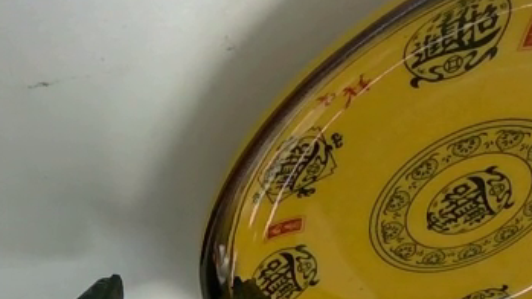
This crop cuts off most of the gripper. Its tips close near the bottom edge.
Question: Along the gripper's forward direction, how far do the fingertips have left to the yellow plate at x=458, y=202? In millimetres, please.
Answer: 16 mm

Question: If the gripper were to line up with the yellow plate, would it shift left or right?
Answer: right

